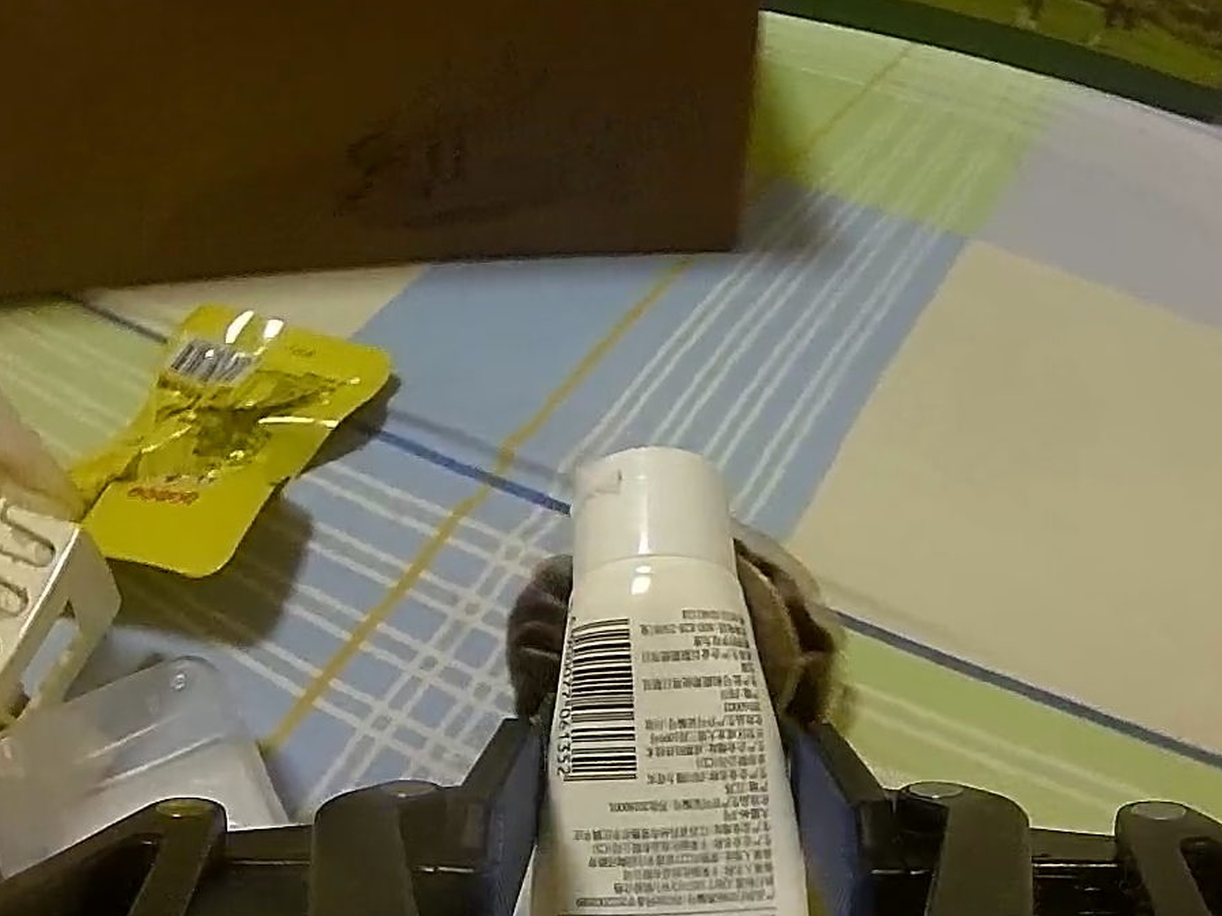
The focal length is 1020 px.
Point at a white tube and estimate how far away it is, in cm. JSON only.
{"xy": [667, 859], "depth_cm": 12.2}
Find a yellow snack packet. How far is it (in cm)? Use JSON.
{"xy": [251, 392], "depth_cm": 26.3}
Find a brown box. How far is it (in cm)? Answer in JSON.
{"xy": [433, 23], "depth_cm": 25.6}
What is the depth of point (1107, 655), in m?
0.23
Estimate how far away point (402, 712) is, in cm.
21.3
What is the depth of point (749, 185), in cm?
35.7
